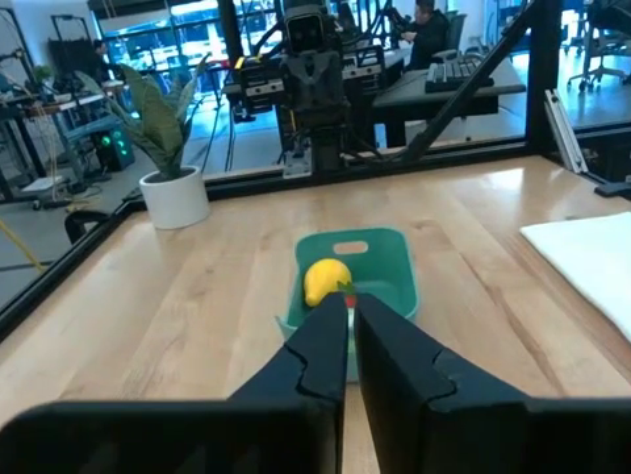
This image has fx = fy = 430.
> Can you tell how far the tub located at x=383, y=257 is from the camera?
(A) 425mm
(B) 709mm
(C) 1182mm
(A)
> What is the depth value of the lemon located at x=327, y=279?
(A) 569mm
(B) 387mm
(B)
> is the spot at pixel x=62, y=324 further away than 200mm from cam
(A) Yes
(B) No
(A)
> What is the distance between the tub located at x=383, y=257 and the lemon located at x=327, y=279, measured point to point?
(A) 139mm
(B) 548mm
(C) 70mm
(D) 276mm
(C)
